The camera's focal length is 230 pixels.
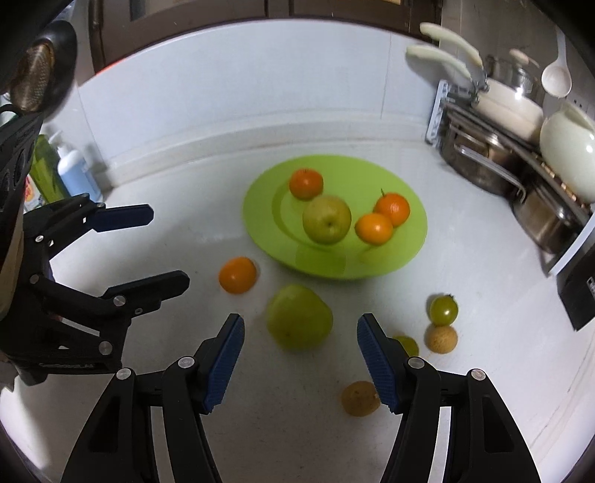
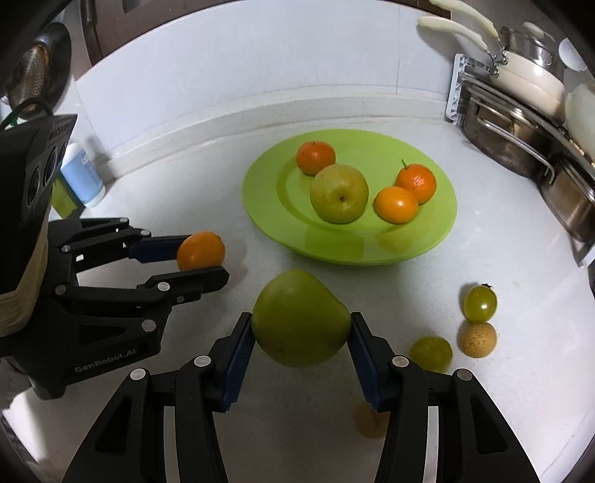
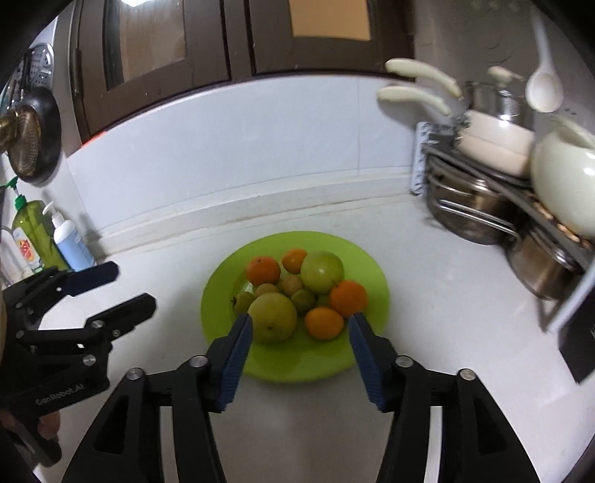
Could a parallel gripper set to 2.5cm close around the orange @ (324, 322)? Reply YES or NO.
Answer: NO
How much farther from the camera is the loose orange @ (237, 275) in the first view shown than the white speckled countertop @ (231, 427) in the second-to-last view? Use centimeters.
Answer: 8.1
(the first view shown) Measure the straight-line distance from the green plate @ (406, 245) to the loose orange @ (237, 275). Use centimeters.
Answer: 16.9
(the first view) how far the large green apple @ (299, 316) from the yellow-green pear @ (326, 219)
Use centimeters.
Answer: 9.8
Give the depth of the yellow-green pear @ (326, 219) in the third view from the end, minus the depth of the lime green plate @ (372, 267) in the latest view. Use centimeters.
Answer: -6.8
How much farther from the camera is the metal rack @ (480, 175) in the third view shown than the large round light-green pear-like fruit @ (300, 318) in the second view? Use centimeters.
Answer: 15.8
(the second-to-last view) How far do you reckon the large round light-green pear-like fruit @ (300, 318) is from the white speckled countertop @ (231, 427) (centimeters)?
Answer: 9.7
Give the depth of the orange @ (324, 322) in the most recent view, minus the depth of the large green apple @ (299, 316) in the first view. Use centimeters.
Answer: 6.2
